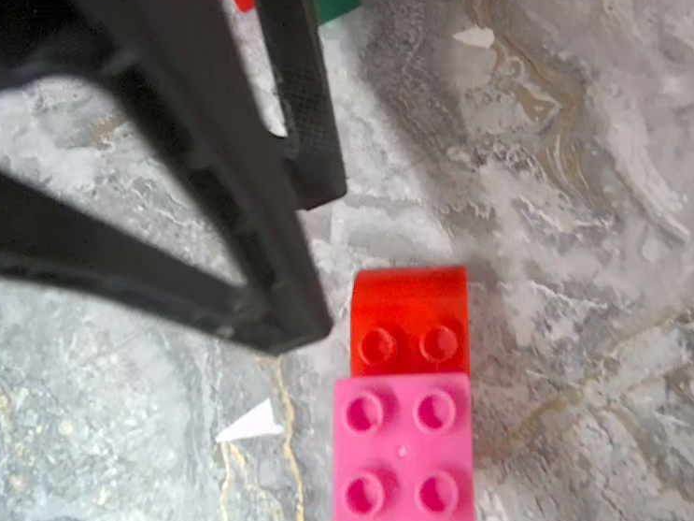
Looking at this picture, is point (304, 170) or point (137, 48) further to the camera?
point (304, 170)

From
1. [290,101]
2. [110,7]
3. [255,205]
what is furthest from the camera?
[290,101]

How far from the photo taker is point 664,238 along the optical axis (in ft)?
0.569

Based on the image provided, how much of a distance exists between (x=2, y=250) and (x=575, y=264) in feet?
0.473

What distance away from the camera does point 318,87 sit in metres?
0.127

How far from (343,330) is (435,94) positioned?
7.6 centimetres

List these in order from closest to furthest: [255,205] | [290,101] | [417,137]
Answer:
[255,205] < [290,101] < [417,137]

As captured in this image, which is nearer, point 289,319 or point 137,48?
point 137,48

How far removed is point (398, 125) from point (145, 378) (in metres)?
0.106

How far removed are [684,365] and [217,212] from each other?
13.9cm

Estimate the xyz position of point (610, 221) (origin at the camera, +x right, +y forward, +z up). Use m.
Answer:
(0.079, 0.178, 0.011)

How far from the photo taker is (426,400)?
13.9 cm

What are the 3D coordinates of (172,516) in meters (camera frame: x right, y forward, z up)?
(-0.049, 0.190, -0.069)

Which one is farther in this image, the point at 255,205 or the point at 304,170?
the point at 304,170

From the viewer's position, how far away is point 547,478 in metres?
0.168

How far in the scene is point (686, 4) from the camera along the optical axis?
7.33 inches

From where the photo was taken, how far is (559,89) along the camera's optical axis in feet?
0.623

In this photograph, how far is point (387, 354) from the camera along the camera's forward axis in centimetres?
15.3

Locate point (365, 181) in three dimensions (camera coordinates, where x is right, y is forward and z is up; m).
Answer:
(0.007, 0.198, 0.023)

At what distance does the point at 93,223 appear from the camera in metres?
0.089

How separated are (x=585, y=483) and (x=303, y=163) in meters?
0.110

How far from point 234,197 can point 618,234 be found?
0.130 m

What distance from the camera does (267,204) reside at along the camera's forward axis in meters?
0.091
